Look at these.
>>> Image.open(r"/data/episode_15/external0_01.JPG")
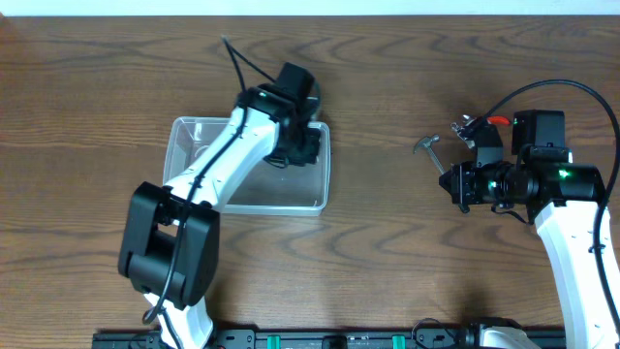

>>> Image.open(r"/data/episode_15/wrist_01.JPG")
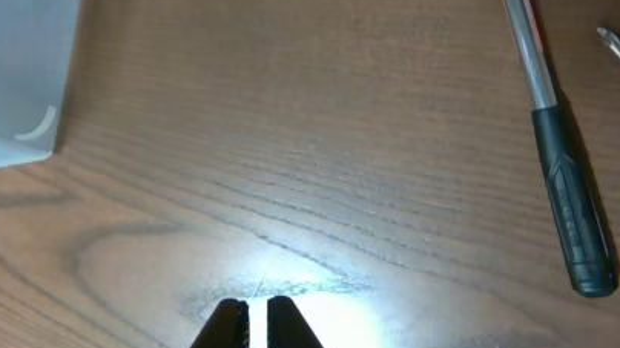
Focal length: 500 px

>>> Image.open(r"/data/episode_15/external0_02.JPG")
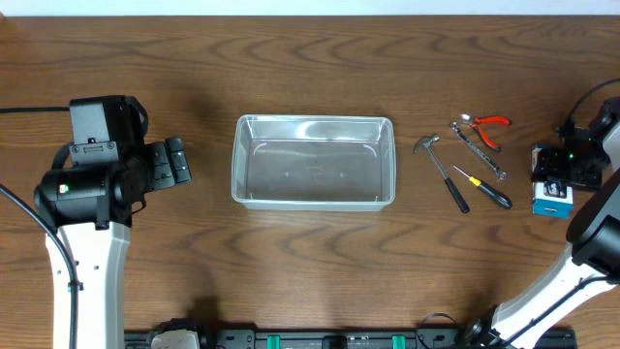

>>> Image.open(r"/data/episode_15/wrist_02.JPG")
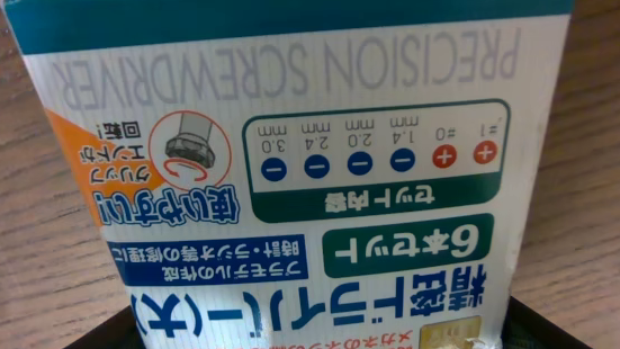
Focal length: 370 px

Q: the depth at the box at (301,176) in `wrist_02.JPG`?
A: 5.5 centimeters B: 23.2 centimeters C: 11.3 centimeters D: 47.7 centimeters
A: A
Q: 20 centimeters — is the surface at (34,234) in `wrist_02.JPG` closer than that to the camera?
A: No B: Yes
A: B
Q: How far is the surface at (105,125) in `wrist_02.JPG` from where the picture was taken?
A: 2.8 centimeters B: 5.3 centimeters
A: B
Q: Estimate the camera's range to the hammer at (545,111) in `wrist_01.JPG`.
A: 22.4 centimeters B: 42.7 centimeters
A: A
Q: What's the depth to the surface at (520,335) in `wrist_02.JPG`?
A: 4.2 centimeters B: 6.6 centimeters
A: B
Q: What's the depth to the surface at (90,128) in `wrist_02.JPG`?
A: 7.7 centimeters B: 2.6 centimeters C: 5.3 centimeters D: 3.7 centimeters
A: C
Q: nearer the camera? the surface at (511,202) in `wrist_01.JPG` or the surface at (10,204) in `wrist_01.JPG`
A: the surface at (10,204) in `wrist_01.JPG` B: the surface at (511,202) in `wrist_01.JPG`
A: B
